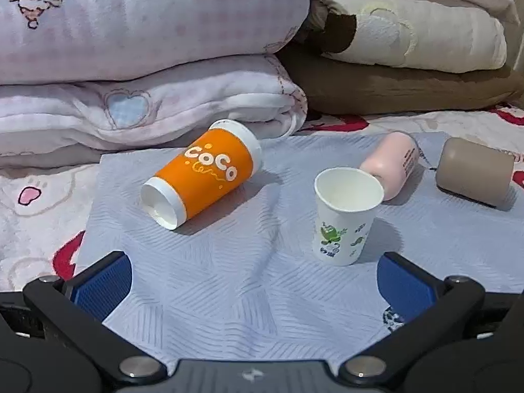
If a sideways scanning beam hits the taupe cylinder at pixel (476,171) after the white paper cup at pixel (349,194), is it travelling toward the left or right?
right

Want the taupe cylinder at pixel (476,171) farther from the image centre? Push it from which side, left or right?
left

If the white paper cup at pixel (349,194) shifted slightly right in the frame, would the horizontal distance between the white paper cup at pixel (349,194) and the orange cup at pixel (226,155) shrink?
no

